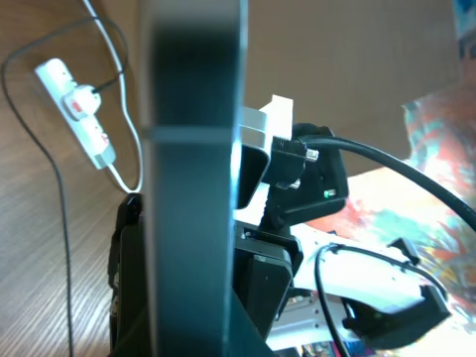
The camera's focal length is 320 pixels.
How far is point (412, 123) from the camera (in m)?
2.27
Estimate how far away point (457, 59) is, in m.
0.79
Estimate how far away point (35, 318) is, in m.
0.39
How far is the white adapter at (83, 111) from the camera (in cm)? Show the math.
Actual size ≈ 20.6 cm
Edges: (52, 59), (114, 160)
Apparent size = √((114 - 52)² + (160 - 59)²) = 119 px
Depth = focal length × actual size / apparent size = 320 × 20.6 / 119 = 55.4 cm
